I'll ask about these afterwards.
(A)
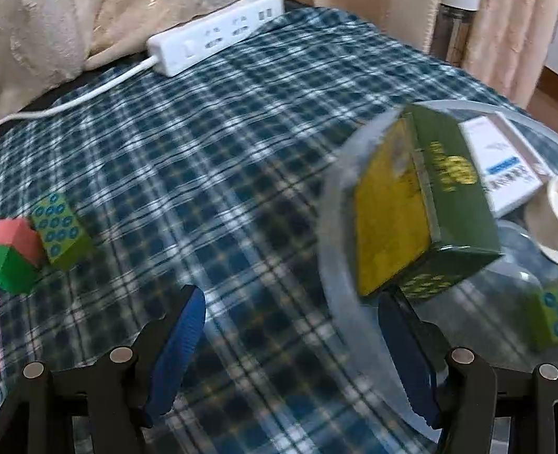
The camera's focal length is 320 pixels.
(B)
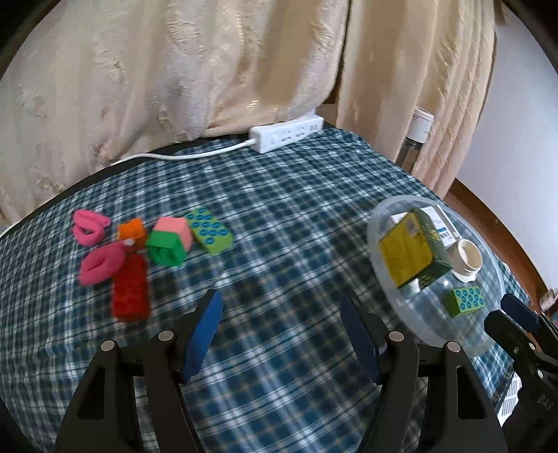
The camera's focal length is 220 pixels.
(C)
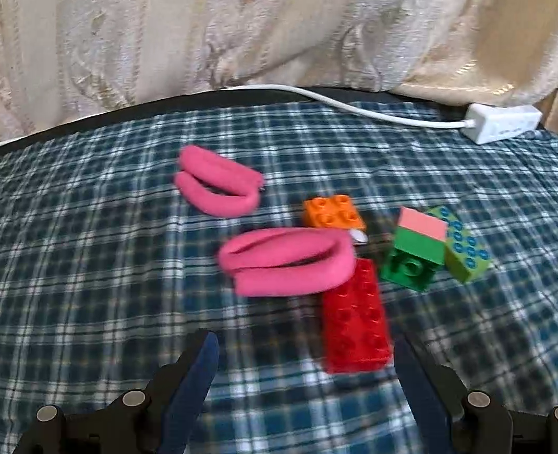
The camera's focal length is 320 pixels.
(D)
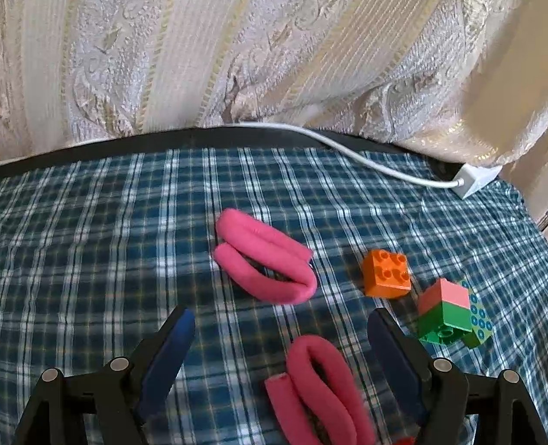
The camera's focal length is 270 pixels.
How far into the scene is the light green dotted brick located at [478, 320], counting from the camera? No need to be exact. About 16 cm.
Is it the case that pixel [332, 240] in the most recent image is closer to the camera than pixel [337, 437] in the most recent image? No.
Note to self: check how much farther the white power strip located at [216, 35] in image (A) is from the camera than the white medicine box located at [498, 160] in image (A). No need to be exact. The gap is 15 cm.
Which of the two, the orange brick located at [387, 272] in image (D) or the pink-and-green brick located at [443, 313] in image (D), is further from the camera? I'd go with the orange brick.
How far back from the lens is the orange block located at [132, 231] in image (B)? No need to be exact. 20 cm or so.
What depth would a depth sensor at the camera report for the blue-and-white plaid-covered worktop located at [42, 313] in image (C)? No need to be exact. Estimated at 17 cm.
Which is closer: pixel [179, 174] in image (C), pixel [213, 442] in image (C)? pixel [213, 442] in image (C)
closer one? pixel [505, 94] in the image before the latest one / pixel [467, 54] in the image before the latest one Pixel [505, 94] in the image before the latest one is closer to the camera.
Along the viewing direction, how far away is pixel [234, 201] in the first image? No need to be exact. Around 19 cm.
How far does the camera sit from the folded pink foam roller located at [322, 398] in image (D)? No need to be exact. I'd estimate 11 cm.
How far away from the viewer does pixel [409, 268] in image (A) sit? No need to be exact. About 10 cm from the camera.
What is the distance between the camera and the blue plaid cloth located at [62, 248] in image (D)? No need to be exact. The depth is 16 cm.
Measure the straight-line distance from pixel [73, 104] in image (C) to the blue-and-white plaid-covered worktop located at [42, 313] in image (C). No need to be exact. My estimate is 29 cm.
